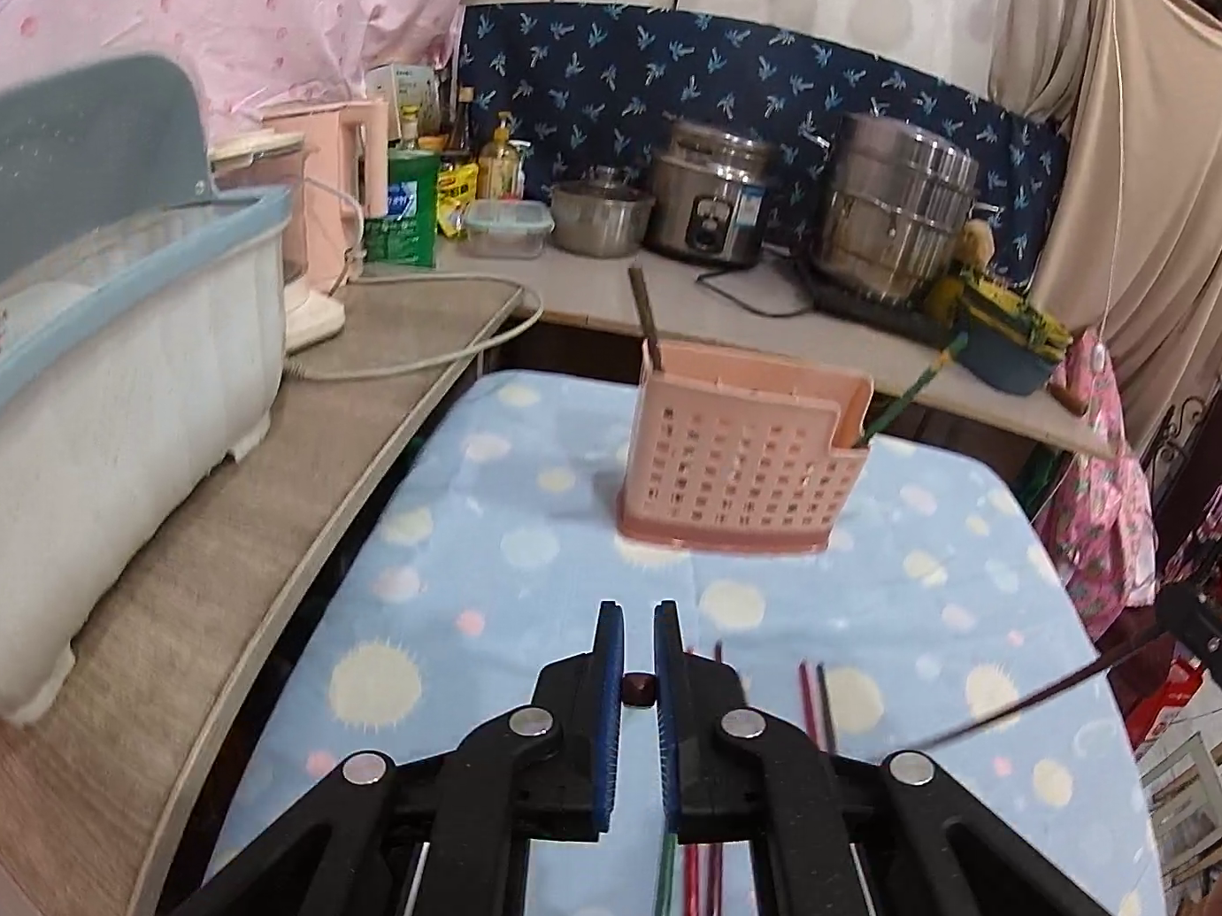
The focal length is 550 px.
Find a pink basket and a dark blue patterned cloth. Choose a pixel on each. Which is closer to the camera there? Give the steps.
Pink basket: pixel (741, 457), depth ~ 38.4 cm
Dark blue patterned cloth: pixel (594, 81), depth ~ 96.5 cm
Compare the depths: 38.4 < 96.5
Answer: pink basket
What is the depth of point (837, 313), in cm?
87.2
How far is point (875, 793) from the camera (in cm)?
6.1
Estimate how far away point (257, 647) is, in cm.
23.2
